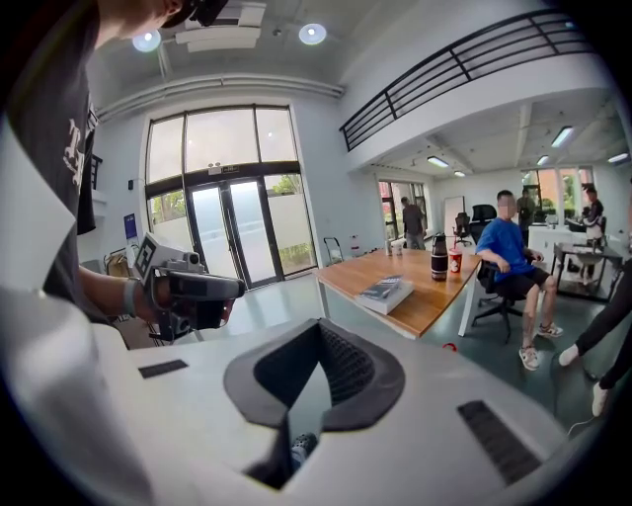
Query: From the viewpoint of this shot, is the surface at <195, 340> under 1.1 m away? Return a boolean.
Result: false
Query: Find the depth of the surface at <314, 227>. Answer in a sentence.
Result: Seen from the camera, the surface at <314, 227> lies at a depth of 3.46 m.
Query: Ranking the surface at <410, 252> and the surface at <328, 112> by distance from the camera, which comes out farther? Answer in a sentence.
Result: Of the two, the surface at <410, 252> and the surface at <328, 112>, the farther is the surface at <328, 112>.
Query: Of the surface at <208, 271> and the surface at <292, 139>, which one is farther from the camera? Answer in a sentence.
Result: Of the surface at <292, 139> and the surface at <208, 271>, the one sitting further away is the surface at <292, 139>.
Query: Give the depth of the surface at <278, 275> relative to the camera. Use a full sentence.
Result: The distance from the camera to the surface at <278, 275> comes out to 3.36 m.
Query: How long would a straight line from the surface at <328, 112> to the surface at <278, 275> be? Answer in a sentence.
Result: Taking depth into account, the surface at <328, 112> and the surface at <278, 275> are 4.59 m apart.
